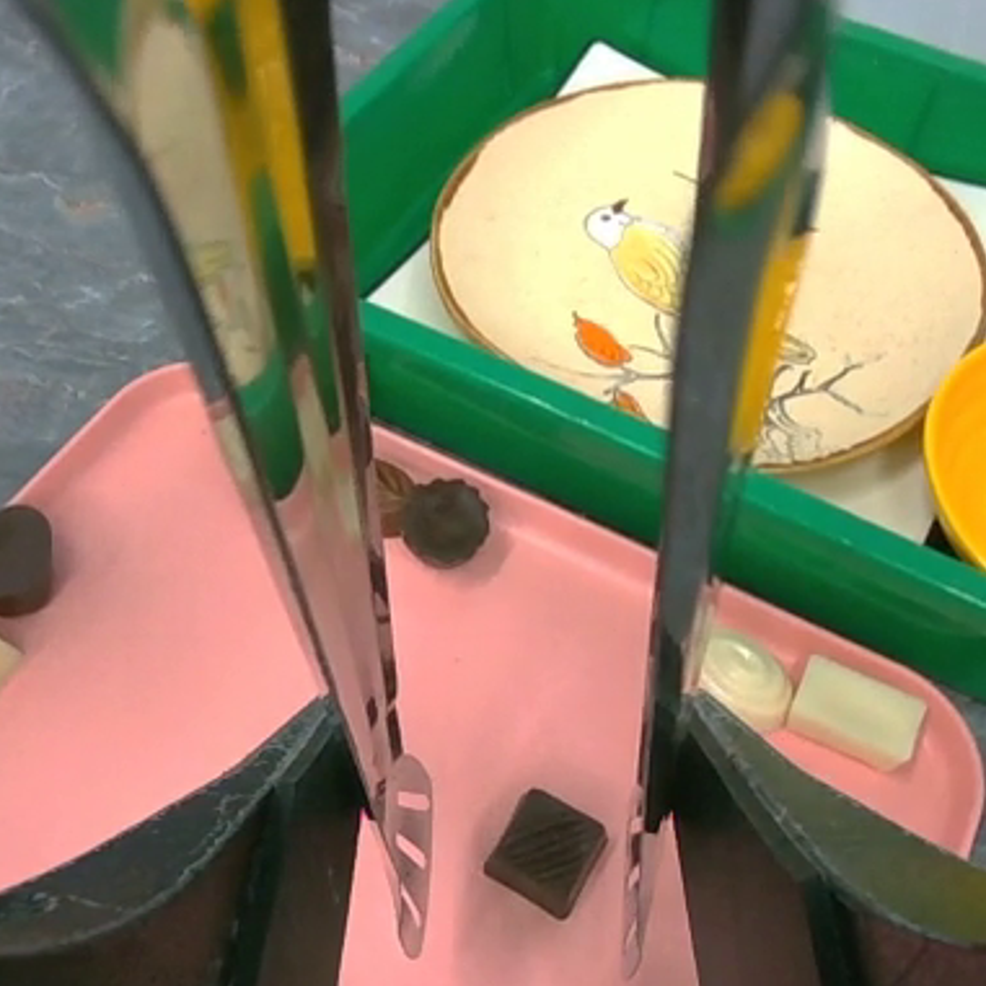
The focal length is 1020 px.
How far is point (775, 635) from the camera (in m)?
0.31
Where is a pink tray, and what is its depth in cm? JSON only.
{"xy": [130, 702], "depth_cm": 30.1}
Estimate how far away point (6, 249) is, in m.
0.40
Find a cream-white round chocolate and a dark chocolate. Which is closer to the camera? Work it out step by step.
Cream-white round chocolate: at (746, 676), depth ≈ 29.9 cm
Dark chocolate: at (544, 857), depth ≈ 27.0 cm
Compare the depths: 27.0 < 29.9
Closer: dark chocolate
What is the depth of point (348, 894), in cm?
13.3
